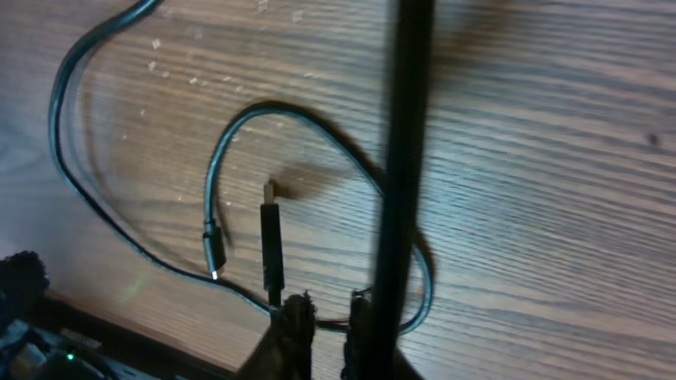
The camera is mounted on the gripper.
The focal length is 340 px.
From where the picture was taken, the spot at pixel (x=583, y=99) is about 10.2 centimeters away.
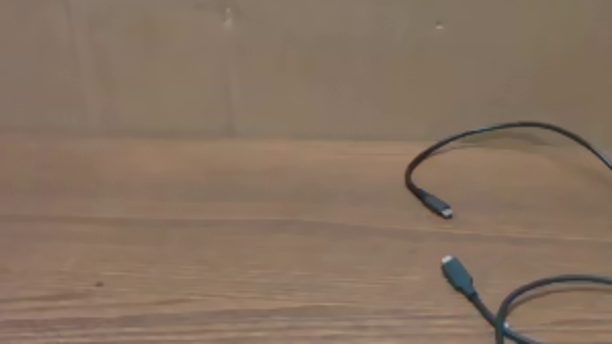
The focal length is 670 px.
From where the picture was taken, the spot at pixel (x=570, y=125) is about 59.9 centimeters away.
